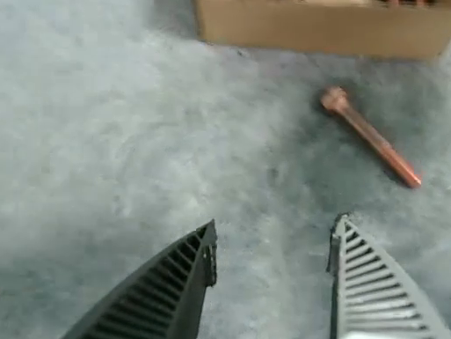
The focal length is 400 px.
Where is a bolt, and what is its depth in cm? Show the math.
Position in the image: (370, 137)
Edges: (326, 91), (420, 185)
Apparent size = sqrt((420 - 326)^2 + (185 - 91)^2) = 133 px
True size: about 7.7 cm
Depth = focal length * true size / apparent size = 400 * 7.7 / 133 = 23.2 cm
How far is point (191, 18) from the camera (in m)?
0.265
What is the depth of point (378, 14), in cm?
21.4
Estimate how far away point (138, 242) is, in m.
0.225
